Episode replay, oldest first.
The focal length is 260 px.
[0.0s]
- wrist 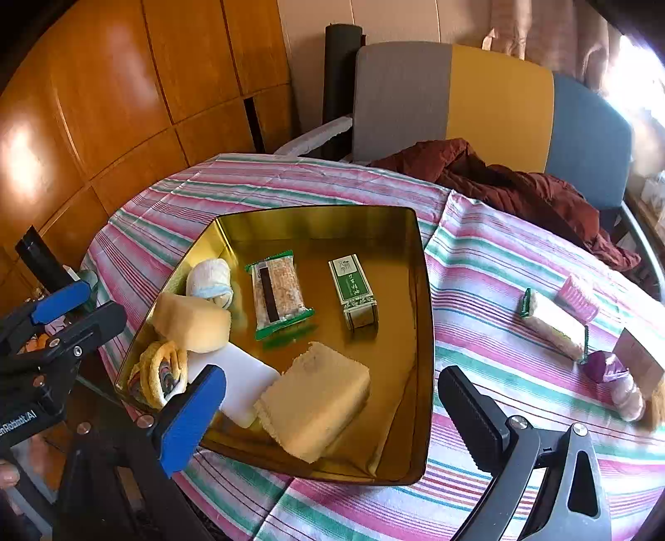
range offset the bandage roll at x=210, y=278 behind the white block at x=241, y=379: 6.4 centimeters
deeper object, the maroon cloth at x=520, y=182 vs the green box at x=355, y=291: The maroon cloth
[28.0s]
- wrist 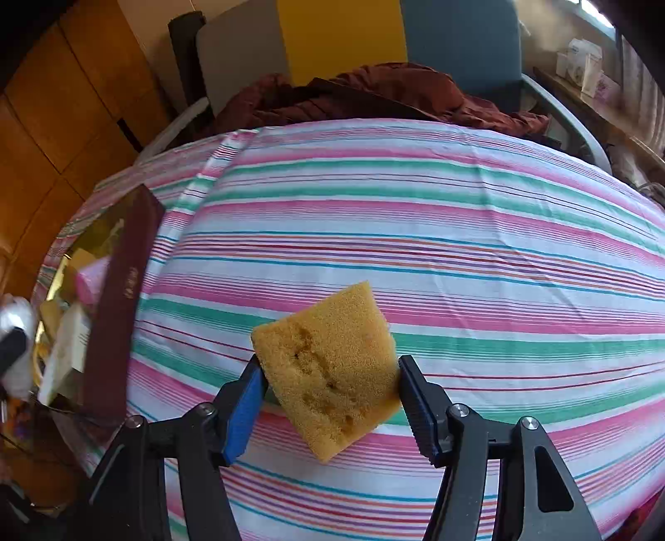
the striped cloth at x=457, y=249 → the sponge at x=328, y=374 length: 13.6 centimeters
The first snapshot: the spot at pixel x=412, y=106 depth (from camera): 70.2 centimeters
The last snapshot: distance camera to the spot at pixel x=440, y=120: 28.1 centimeters
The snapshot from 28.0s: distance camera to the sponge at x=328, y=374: 10.5 centimeters
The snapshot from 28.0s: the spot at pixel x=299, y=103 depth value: 36.3 centimeters
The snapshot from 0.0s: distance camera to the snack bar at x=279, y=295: 25.8 centimeters
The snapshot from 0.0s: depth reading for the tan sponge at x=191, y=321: 17.7 centimeters
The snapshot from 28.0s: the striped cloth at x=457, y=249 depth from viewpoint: 17.5 centimeters
